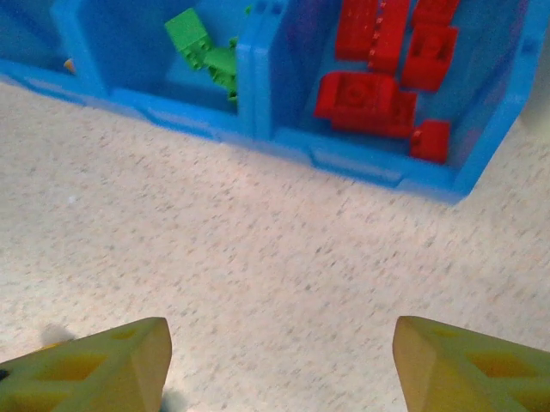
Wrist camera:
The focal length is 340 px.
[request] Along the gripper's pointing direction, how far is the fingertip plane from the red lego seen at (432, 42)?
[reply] Around 21.8 centimetres forward.
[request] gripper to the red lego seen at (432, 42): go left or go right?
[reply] Should be right.
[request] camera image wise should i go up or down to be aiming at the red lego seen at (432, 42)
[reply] Needs to go up.
